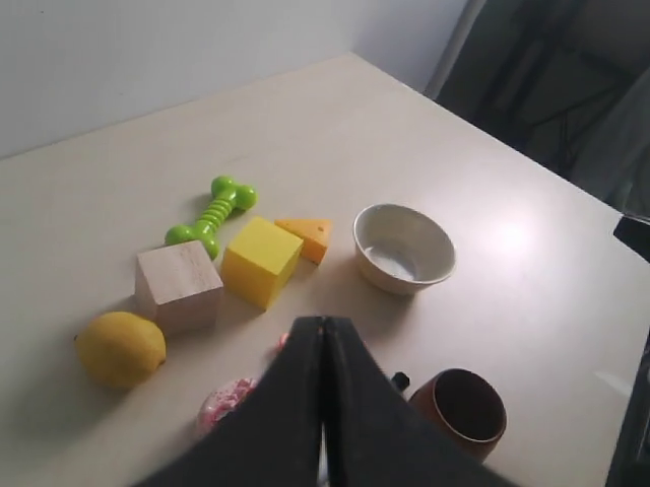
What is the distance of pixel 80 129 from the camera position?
644mm

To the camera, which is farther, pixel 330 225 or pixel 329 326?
pixel 330 225

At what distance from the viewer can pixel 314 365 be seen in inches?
3.61

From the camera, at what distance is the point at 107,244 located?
53.4 cm

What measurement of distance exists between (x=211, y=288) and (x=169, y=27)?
15.17 inches

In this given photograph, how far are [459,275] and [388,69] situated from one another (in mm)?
745

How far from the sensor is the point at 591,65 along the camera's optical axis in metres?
2.129

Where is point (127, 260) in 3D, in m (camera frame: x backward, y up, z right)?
(-0.525, -0.041, -0.205)

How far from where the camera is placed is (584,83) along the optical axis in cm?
218.1

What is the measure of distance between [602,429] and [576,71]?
2.019m

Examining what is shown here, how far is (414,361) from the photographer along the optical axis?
522 mm

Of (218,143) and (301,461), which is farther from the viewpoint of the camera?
(218,143)

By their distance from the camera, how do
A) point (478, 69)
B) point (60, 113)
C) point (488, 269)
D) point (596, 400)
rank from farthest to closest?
point (478, 69), point (488, 269), point (60, 113), point (596, 400)

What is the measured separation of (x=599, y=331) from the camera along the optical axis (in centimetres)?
62.7

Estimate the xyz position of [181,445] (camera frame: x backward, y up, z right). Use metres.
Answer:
(-0.405, -0.181, -0.114)

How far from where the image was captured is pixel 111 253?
0.526 m

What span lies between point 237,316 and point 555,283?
43.0 cm

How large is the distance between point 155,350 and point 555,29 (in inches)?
86.82

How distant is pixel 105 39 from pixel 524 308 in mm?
599

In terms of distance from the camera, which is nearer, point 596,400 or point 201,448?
point 201,448

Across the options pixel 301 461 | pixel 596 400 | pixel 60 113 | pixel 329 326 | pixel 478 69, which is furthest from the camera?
pixel 478 69

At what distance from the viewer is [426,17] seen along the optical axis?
1217mm

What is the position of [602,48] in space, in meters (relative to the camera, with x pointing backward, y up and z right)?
(-2.077, 0.711, 1.149)
